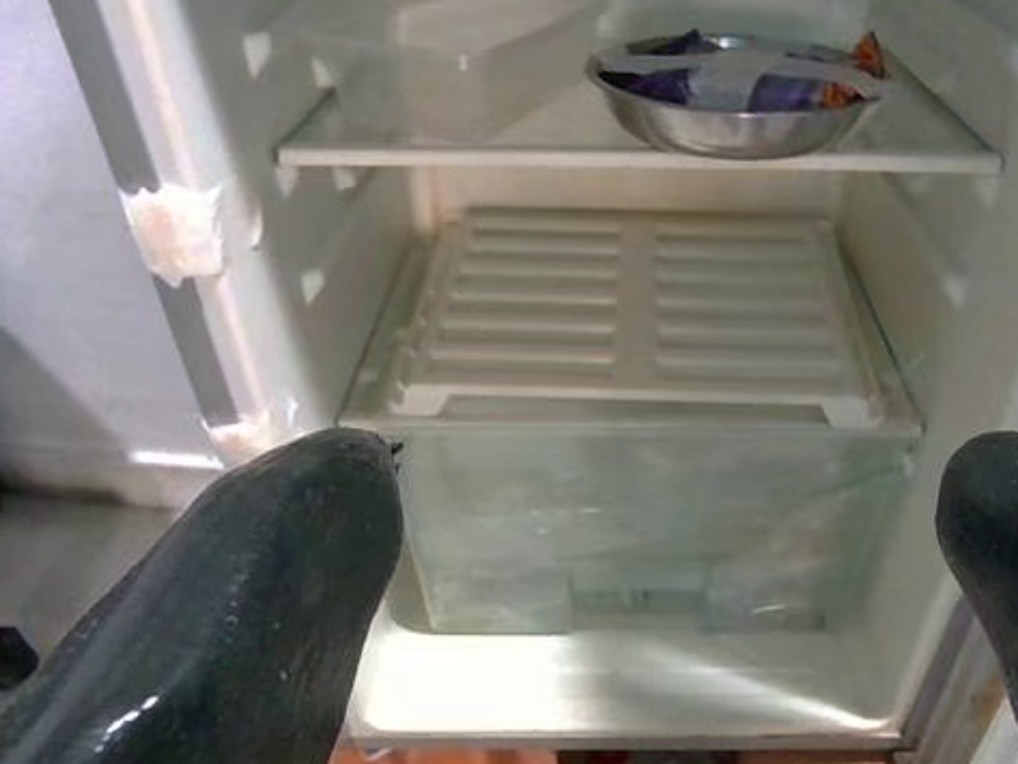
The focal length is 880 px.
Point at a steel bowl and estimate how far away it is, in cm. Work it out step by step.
Position in the image: (739, 97)
Endpoints: (600, 91), (882, 98)
Size in pixels = √((882 − 600)² + (98 − 91)²) = 282 px
Real size ≈ 14.0 cm
Distance from the camera = focal length × real size ÷ size in pixels = 880 × 14.0 ÷ 282 = 43.7 cm
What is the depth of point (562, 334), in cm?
59.7
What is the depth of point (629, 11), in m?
0.651
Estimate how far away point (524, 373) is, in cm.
56.3
